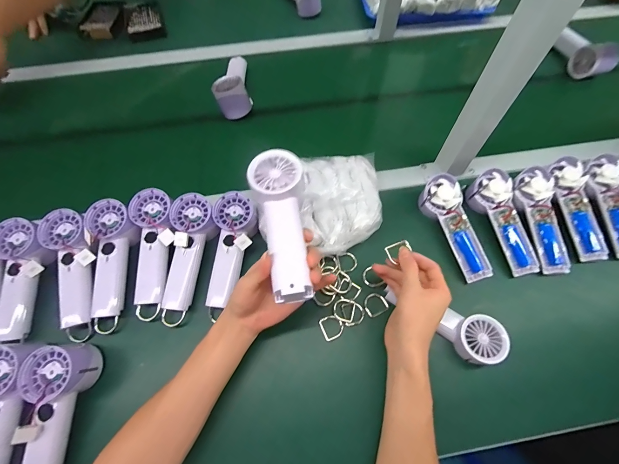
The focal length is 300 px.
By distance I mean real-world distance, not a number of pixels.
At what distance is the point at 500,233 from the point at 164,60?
843mm

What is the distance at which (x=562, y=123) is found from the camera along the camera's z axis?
2.493 ft

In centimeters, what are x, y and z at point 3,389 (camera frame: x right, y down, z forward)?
(-36.0, 18.6, 35.8)

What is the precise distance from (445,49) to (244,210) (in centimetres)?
78.1

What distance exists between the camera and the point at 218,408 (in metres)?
0.419

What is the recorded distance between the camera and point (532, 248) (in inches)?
18.75

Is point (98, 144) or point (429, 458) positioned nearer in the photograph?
point (429, 458)

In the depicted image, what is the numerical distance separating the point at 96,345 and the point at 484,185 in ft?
2.092

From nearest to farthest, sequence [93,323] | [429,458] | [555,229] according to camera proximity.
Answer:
[429,458] → [93,323] → [555,229]

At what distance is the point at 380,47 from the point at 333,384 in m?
0.847

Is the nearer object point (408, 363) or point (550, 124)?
point (408, 363)

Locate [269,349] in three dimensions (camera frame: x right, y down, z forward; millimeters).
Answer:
(-58, 173, 447)

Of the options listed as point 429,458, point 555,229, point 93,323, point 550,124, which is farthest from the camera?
point 550,124

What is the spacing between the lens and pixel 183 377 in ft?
1.184

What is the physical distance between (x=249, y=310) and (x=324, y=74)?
2.459 ft

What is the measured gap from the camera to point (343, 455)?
40.4 cm

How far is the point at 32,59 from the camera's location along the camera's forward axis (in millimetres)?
790

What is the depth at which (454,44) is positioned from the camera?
0.846 meters

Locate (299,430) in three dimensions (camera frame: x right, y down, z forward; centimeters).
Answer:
(-1.3, 27.7, 42.4)

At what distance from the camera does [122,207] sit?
46.5cm

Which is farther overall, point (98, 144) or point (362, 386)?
point (98, 144)

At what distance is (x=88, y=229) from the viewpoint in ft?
1.479

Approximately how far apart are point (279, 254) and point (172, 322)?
23.4 cm
